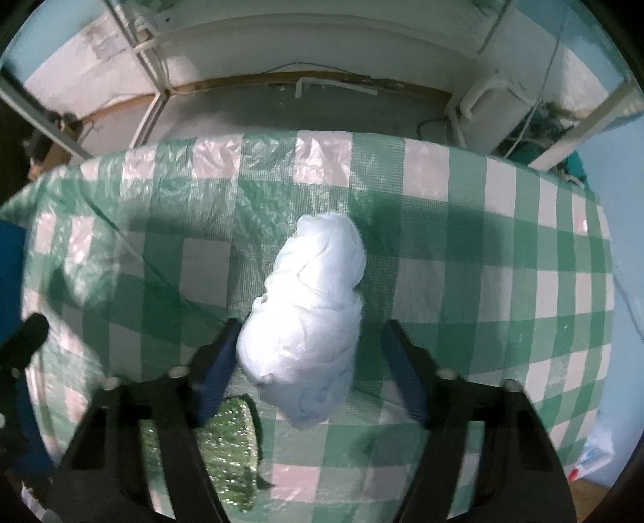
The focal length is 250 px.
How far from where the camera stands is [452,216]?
12.5 cm

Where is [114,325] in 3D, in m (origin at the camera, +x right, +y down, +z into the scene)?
(-0.129, 0.042, 0.120)

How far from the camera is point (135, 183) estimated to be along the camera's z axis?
12.4 cm

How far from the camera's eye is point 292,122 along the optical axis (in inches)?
21.92

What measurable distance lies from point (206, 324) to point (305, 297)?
70 mm

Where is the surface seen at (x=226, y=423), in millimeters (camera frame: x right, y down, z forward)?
(-47, 91, 111)

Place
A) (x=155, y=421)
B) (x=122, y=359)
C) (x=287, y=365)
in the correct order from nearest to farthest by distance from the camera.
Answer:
1. (x=155, y=421)
2. (x=287, y=365)
3. (x=122, y=359)

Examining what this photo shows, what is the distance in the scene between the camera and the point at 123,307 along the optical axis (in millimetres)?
122

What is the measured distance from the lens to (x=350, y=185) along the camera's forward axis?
0.406 ft

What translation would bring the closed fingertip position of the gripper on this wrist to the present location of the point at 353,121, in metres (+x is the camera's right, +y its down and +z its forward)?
(0.105, -0.388, 0.426)

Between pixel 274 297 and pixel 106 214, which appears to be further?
pixel 106 214

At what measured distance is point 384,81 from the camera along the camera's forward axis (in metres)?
0.539

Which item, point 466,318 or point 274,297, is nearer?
point 274,297

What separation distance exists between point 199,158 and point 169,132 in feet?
2.094

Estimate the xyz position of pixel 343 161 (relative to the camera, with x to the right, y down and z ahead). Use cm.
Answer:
(1.7, -5.2, 12.2)

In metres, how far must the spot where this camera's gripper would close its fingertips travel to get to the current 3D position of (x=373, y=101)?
0.658

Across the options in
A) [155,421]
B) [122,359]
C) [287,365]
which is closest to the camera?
[155,421]

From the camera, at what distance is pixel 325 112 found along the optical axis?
55.9 centimetres

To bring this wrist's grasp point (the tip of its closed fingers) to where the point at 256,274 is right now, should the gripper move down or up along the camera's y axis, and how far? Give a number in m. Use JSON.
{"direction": "up", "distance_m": 0.029}

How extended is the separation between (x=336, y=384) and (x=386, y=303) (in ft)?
0.178

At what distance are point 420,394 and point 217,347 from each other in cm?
7.5

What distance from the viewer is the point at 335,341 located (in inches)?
3.32

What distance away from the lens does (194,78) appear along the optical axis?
540 millimetres

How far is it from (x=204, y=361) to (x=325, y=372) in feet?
0.145

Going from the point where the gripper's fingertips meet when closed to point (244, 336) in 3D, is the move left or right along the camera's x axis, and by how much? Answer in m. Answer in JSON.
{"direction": "left", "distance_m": 0.027}

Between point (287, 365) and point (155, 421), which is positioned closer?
point (155, 421)
